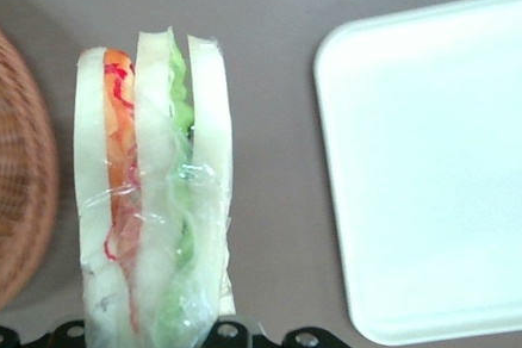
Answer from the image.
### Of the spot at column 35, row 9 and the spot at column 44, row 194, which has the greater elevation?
the spot at column 44, row 194

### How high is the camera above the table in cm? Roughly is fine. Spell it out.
thirty-seven centimetres

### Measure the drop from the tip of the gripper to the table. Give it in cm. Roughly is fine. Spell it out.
twenty-two centimetres

